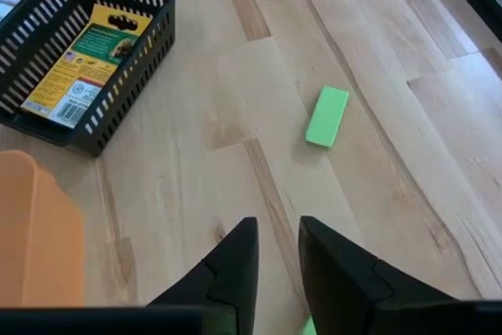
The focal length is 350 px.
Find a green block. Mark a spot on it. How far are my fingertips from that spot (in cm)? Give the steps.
Where the fingertips would meet: at (286, 237), depth ≈ 10.9 cm
Green block: at (332, 103), depth ≈ 26.9 cm
Forward = object depth − fingertip depth = 26.9 − 10.9 = 16.0 cm
Right of the fingertips ≈ 5.1 cm
Down from the fingertips ≈ -7.6 cm
Distance = √(forward² + right² + down²) = √(16.0² + 5.1² + (-7.6)²) = 18.4 cm
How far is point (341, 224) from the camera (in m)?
0.239
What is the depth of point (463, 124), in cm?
26.6
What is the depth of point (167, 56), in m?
0.308
